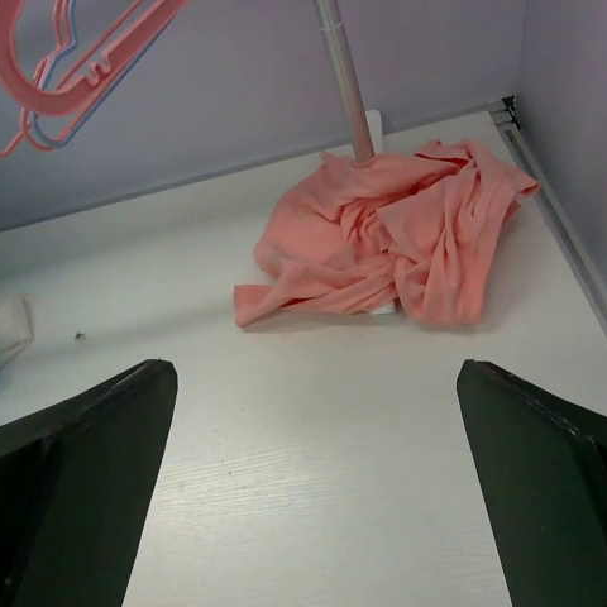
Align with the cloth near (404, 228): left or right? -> I'd say right.
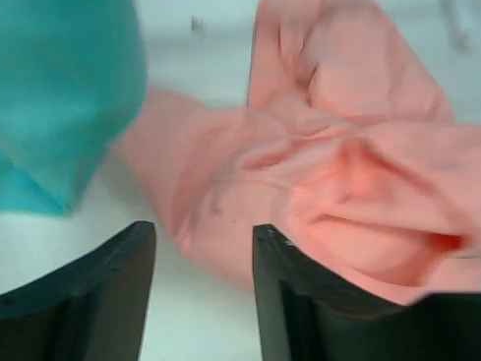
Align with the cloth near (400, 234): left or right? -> I'd say right.
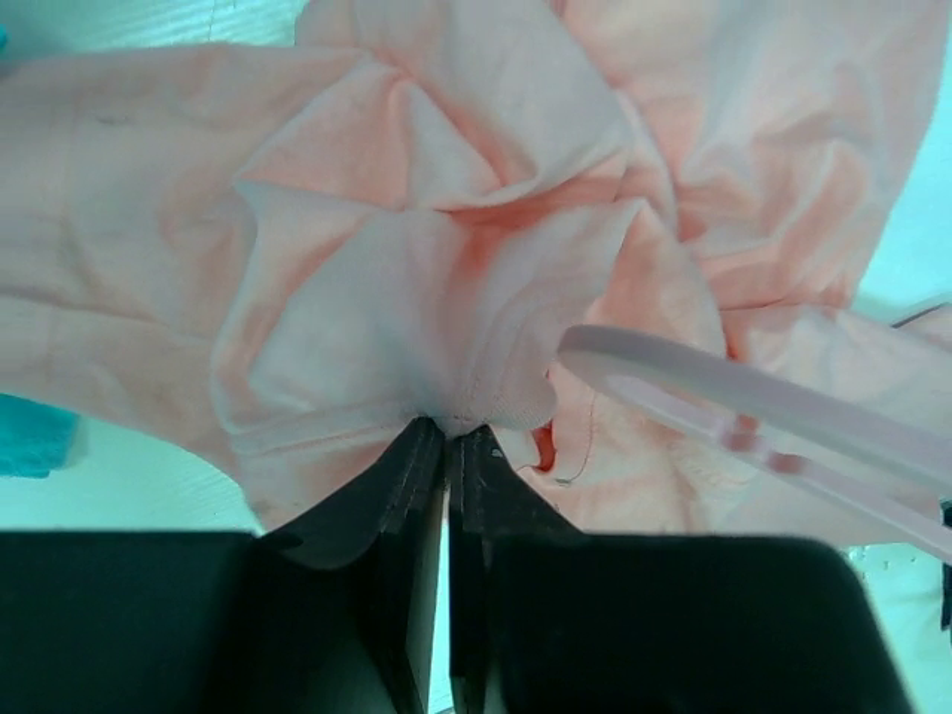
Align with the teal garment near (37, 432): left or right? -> I'd say left.
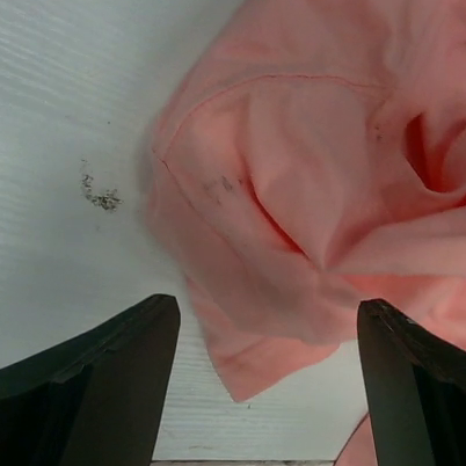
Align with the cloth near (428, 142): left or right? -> I'd say right.
